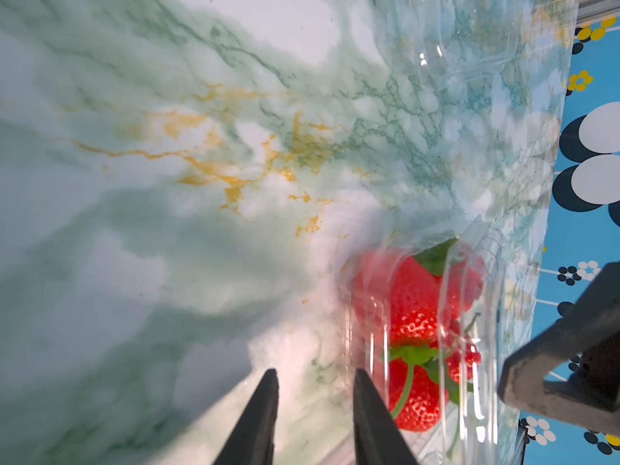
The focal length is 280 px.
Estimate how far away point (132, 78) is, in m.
0.069
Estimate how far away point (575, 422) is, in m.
0.115
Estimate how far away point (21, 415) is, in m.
0.062
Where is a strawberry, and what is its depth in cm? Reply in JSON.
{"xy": [419, 412], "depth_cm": 12.3}
